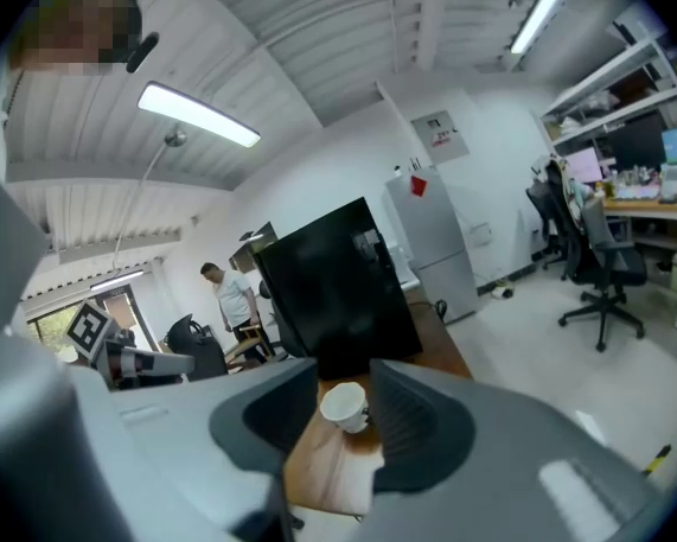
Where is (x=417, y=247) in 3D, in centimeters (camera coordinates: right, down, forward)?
(71.4, -21.7, 151.8)

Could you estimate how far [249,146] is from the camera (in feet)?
5.106

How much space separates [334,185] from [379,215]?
2.218ft

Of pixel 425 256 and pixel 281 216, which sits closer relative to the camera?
pixel 425 256

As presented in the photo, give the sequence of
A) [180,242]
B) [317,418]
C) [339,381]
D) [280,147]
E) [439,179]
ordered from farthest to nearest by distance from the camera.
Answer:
[180,242], [280,147], [439,179], [339,381], [317,418]

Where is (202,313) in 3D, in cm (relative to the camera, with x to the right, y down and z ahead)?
(-302.9, 92.9, 334.4)

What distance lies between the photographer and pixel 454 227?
143.4 centimetres

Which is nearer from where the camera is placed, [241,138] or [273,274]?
[273,274]

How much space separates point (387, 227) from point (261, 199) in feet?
6.042

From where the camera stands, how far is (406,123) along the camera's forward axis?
1606mm

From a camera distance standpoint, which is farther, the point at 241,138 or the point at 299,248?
the point at 241,138

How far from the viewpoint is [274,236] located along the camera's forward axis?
1833mm

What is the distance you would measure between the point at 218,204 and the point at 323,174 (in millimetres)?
1978

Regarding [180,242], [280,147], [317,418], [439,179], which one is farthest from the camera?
[180,242]

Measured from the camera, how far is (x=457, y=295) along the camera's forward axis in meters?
1.550

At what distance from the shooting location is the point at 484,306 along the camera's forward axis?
1531mm

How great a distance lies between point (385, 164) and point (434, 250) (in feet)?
3.913

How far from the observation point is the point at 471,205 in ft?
5.239

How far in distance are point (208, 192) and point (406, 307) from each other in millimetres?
3415

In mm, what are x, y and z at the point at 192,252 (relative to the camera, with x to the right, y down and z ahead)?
(-3001, -406, 3082)

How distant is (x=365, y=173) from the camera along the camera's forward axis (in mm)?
1983

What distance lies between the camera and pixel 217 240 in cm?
281.7

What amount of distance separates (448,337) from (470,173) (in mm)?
1958
